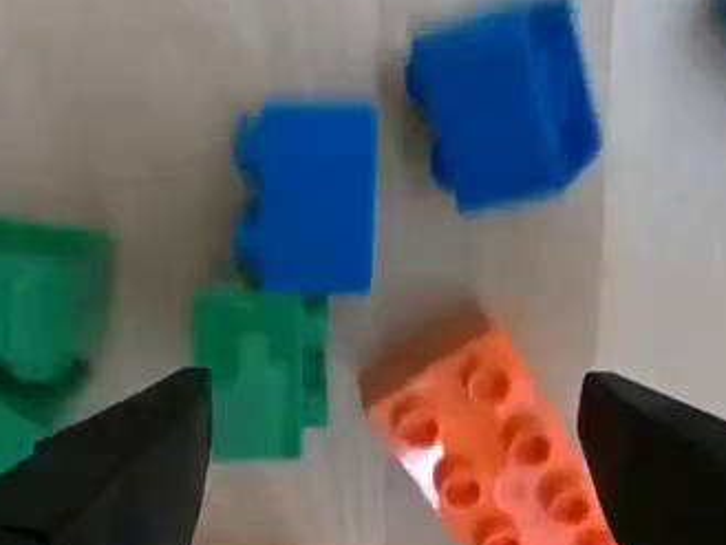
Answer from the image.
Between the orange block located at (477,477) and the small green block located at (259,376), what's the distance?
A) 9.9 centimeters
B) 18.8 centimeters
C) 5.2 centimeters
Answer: C
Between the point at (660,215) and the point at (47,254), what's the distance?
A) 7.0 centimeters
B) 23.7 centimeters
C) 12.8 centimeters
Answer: C
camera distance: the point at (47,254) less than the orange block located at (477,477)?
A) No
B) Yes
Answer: B
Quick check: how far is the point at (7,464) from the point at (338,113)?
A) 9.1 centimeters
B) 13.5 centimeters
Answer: A
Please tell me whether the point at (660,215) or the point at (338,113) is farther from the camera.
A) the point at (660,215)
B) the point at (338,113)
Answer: A
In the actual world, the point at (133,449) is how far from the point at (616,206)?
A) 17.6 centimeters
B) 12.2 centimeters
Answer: B
